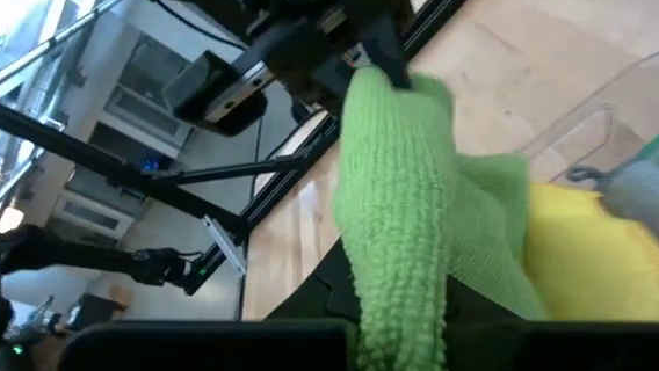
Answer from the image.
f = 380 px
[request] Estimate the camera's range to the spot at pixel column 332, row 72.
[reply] 189 millimeters
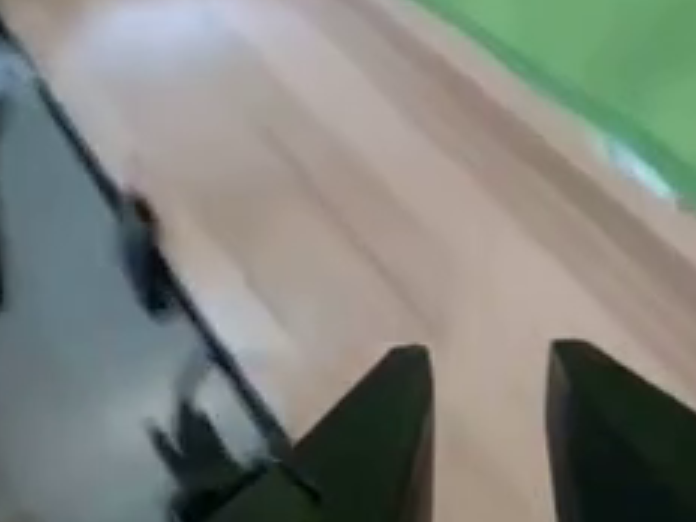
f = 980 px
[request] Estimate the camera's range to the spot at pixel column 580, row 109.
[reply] 199 millimeters
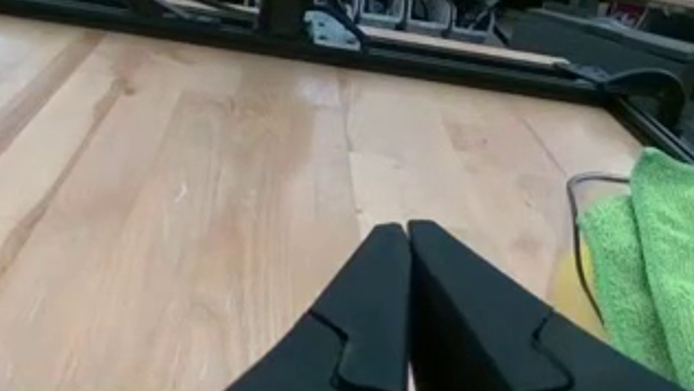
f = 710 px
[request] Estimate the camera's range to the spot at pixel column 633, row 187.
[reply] 296 millimeters
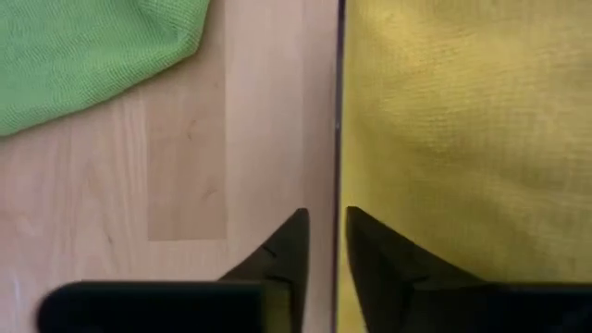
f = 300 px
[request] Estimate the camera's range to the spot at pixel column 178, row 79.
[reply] 180 millimeters
